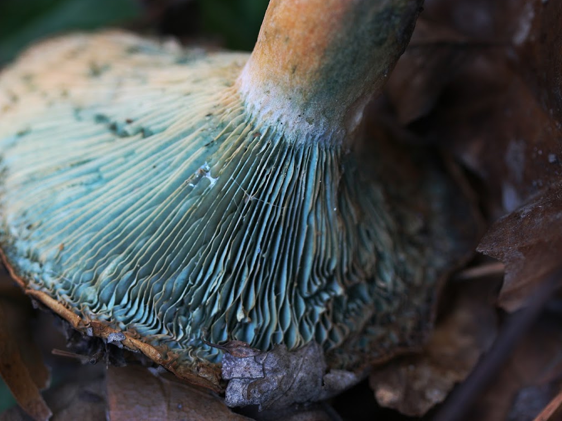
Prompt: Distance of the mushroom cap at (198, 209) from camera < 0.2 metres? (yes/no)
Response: yes

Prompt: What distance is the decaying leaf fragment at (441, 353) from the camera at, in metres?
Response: 0.131

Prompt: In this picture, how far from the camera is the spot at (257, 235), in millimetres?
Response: 117

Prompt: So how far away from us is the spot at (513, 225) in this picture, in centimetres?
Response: 11.7

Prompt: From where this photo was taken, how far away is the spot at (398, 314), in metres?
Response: 0.129

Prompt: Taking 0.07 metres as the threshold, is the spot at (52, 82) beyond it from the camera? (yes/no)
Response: yes

